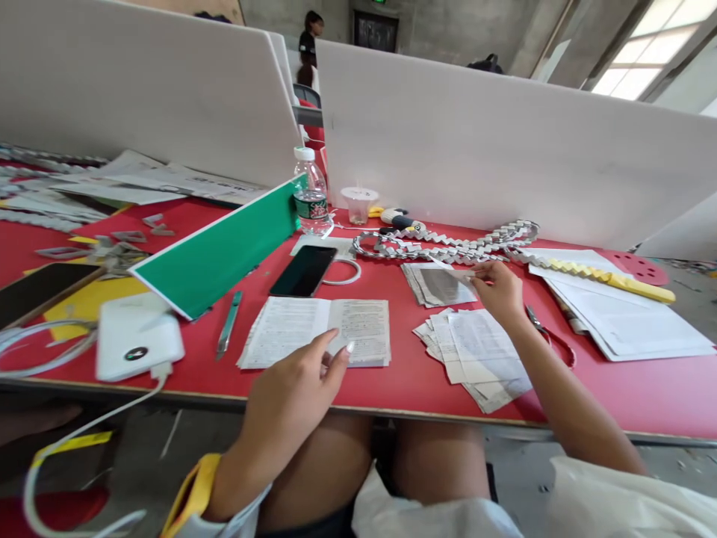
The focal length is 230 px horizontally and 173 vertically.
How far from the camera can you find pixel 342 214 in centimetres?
64.9

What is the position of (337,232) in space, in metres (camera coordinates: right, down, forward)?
(-0.046, -0.118, 0.588)

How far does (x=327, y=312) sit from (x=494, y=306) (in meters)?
0.258

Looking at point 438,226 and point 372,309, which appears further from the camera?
point 438,226

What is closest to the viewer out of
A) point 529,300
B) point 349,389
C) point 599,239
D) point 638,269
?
point 349,389

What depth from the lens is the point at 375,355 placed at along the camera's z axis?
32.0 centimetres

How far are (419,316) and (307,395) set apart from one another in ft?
0.769

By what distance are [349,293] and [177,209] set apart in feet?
1.515

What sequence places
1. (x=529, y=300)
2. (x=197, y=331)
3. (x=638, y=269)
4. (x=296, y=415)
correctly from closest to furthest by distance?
(x=296, y=415), (x=197, y=331), (x=529, y=300), (x=638, y=269)

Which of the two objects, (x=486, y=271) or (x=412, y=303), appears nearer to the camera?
(x=486, y=271)

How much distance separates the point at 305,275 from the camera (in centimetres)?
61.1

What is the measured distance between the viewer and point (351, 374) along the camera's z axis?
324 millimetres

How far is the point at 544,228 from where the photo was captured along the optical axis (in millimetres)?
595

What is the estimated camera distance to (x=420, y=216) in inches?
25.24

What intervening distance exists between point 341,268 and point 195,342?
254mm

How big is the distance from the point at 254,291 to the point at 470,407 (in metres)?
0.400

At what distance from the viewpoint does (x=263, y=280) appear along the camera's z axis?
46.3 centimetres

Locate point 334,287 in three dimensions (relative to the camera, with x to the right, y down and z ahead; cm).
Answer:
(-4.1, 4.5, 44.4)

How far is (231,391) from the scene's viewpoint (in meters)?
0.322

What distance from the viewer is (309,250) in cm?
67.5

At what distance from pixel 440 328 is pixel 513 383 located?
5.55 inches

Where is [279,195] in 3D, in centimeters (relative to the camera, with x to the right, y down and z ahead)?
(-14.1, -18.1, 47.6)
